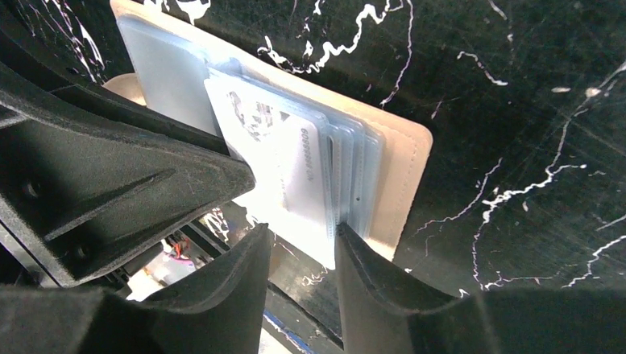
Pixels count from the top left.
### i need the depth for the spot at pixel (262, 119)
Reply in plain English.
Depth: 12.9 centimetres.

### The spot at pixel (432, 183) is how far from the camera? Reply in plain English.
11.4 centimetres from the camera.

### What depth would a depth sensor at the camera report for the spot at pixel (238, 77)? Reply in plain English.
Estimated at 12.8 centimetres.

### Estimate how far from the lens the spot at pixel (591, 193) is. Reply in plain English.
It's about 8.5 centimetres away.

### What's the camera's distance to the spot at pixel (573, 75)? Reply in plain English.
It's roughly 7.3 centimetres from the lens.

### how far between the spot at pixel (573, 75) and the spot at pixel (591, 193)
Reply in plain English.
Estimated: 3.1 centimetres.

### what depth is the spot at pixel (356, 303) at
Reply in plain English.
Somewhere near 9.0 centimetres.

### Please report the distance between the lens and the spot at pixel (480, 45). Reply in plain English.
Looks like 8.1 centimetres.

